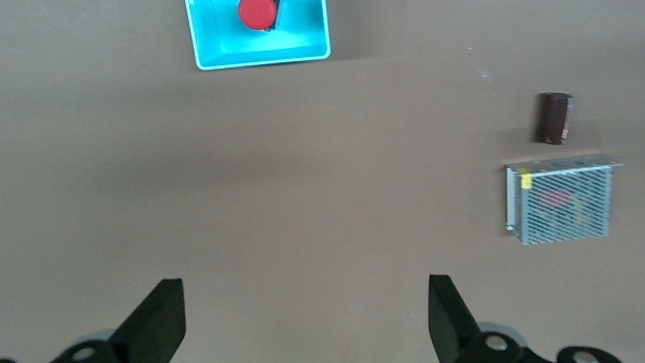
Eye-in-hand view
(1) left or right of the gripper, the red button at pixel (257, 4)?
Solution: left
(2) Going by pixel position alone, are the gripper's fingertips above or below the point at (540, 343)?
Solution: above
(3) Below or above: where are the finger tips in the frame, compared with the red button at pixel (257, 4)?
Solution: below
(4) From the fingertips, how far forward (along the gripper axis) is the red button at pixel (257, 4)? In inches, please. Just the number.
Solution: 10.8
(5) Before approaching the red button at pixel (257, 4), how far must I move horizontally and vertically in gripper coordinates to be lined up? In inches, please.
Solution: left 2.7, up 6.6
